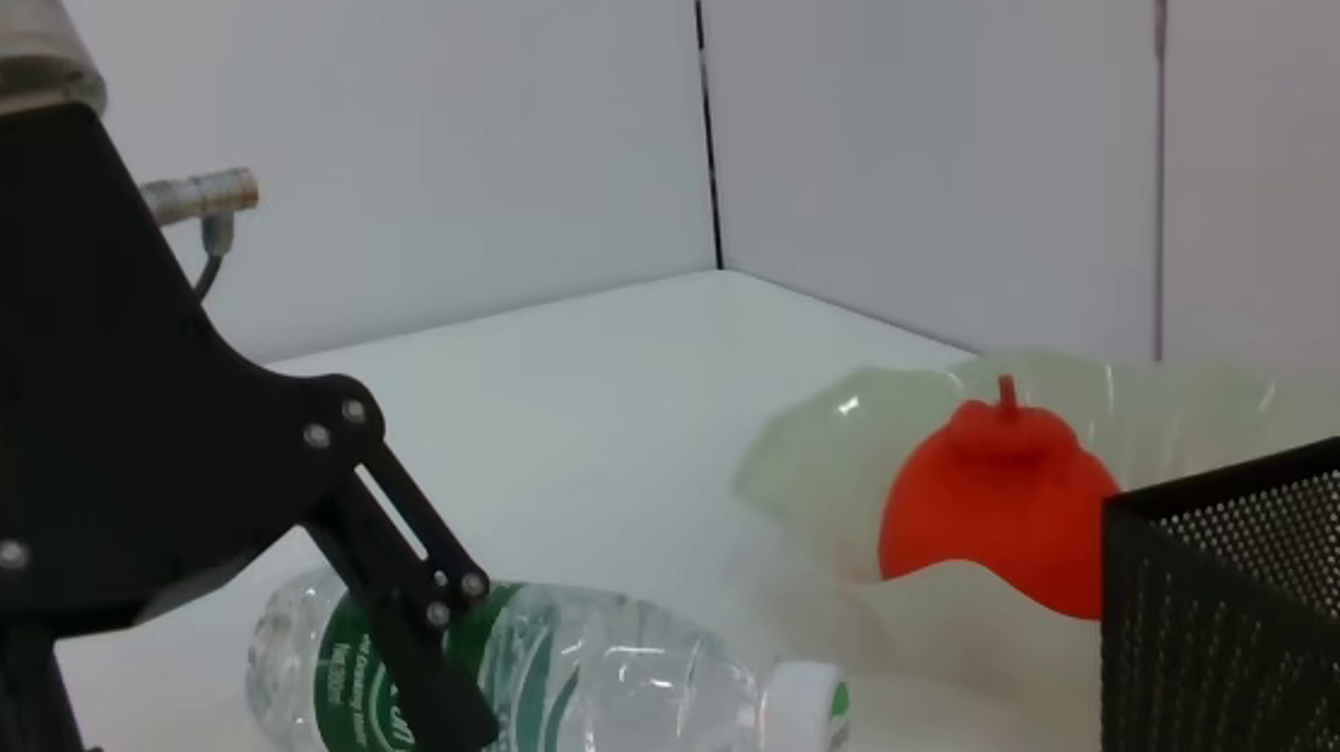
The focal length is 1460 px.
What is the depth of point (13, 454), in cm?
26.4
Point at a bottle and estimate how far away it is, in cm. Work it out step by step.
Position in the image: (545, 692)
Opposite edges: (244, 667), (846, 722)
Size in the image = √((846 - 244)² + (722 - 667)²) = 605 px
Actual size ≈ 18.1 cm
Depth = focal length × actual size / size in the image = 1460 × 18.1 / 605 = 43.7 cm
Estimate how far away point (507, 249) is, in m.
0.954
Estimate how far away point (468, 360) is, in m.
0.866
